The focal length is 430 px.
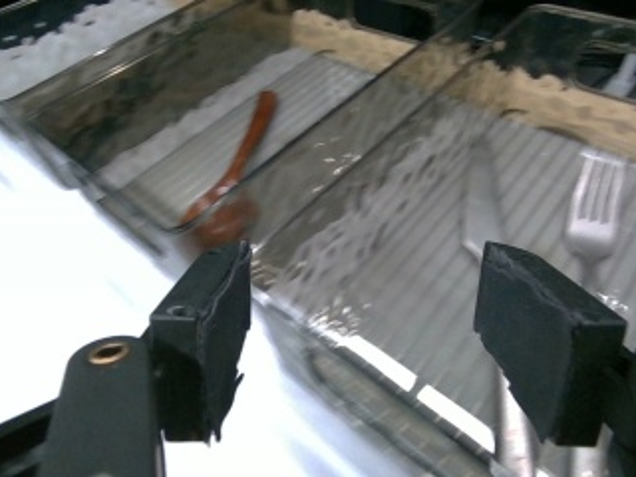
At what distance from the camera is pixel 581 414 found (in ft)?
0.231

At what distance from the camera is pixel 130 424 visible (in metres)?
0.052

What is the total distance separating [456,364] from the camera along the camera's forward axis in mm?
207

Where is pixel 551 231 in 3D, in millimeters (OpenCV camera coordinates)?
(135, -4, 248)

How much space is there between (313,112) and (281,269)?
0.649 ft

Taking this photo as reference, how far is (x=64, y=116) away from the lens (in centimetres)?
28.5

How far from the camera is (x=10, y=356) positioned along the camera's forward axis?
0.787 ft

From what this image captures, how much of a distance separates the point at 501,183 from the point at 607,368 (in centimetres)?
22.6

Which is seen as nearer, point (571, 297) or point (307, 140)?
point (571, 297)

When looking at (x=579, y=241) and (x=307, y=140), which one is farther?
(x=579, y=241)

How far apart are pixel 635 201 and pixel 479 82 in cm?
11.7

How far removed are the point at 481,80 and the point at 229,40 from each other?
0.189 metres

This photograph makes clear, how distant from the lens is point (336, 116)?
22.1 cm

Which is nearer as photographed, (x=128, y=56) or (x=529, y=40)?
(x=529, y=40)

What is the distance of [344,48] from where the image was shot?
0.387 m

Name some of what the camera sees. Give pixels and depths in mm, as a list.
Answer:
- spoon (231, 167): 295 mm
- fork (593, 209): 254 mm

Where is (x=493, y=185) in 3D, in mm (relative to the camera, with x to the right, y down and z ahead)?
(112, -33, 273)

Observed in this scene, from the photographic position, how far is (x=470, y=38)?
29.8cm
